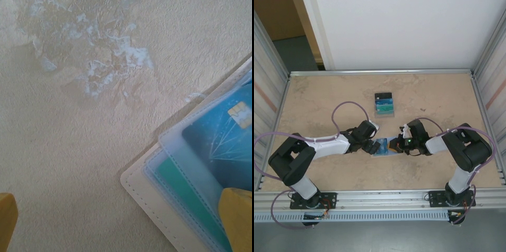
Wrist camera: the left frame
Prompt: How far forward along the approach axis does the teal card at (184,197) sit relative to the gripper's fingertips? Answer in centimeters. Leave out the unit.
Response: 0.6

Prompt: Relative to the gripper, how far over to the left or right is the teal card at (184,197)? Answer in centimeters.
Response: right: 3.4

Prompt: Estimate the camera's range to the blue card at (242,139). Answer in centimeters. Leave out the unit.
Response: 9.5

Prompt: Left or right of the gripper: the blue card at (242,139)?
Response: right

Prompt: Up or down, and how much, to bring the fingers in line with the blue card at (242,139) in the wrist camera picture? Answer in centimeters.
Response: up: 2.4

